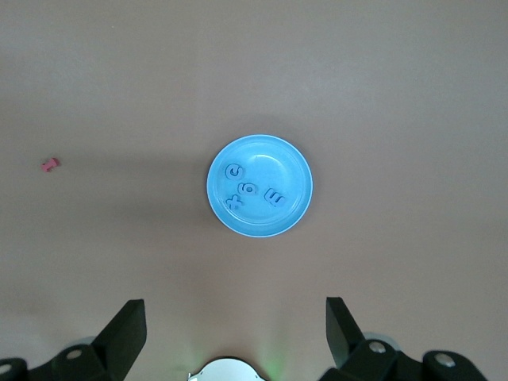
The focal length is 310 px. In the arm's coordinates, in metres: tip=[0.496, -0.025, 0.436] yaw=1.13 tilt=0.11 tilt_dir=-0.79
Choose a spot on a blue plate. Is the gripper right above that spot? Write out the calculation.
Blue plate: at (259, 176)
Spot straight below the gripper: (256, 172)
Error right in the image ≈ 0.007 m
Error up in the image ≈ -0.008 m
Image right, in the arm's axes = (cos(yaw), sin(yaw)) = (cos(1.13), sin(1.13)) = (0.427, 0.904)
Image up, in the arm's axes = (-sin(yaw), cos(yaw)) = (-0.904, 0.427)
Move = error right · image right + error up · image up = 0.007 · (0.427, 0.904) + (-0.008) · (-0.904, 0.427) = (0.010, 0.003) m
Target = tip + move = (0.496, -0.025) + (0.010, 0.003) = (0.506, -0.022) m
Distance to move = √(0.010² + 0.003²) = 0.010 m
Lined up (within 0.02 m)? 0.010 < 0.02, so yes
